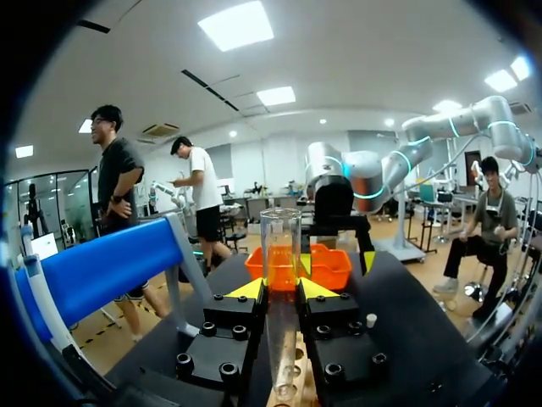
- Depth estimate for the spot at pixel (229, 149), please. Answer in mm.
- 5431 mm
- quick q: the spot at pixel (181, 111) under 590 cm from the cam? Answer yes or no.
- yes
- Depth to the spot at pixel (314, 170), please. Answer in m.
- 0.392 m
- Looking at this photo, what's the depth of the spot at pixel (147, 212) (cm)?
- 394.1 cm
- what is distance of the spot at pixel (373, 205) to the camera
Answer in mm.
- 447 mm
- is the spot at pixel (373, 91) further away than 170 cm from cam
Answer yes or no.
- yes
